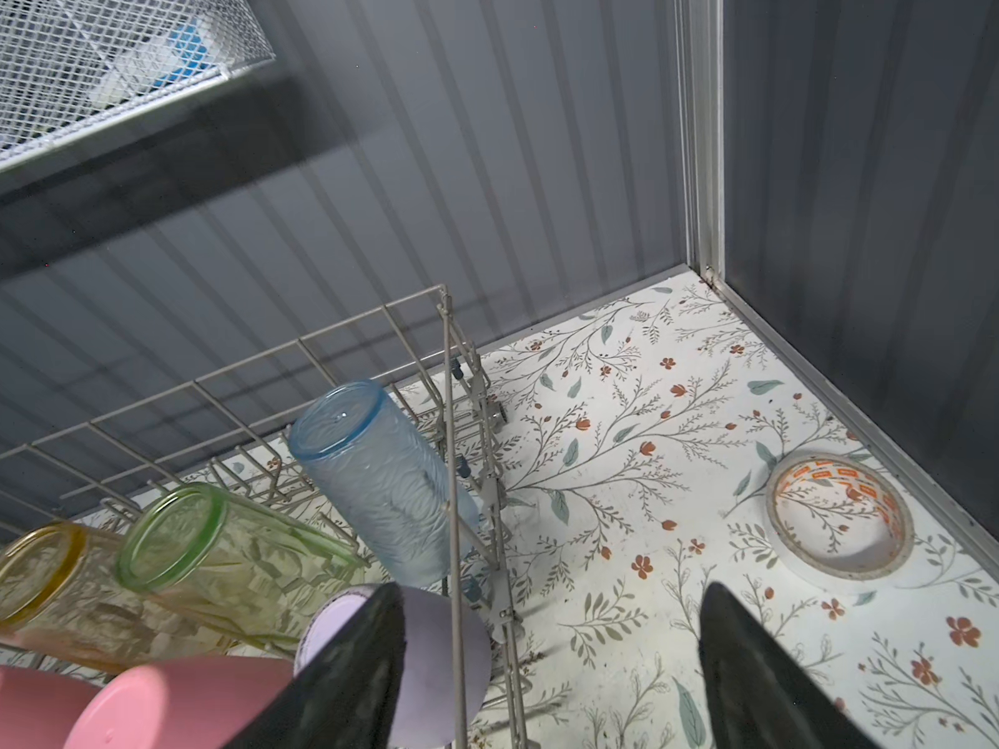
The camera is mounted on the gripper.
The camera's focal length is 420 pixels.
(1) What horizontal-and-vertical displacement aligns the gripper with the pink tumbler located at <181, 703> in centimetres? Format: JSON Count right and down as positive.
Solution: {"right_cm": -19.3, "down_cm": 16.2}
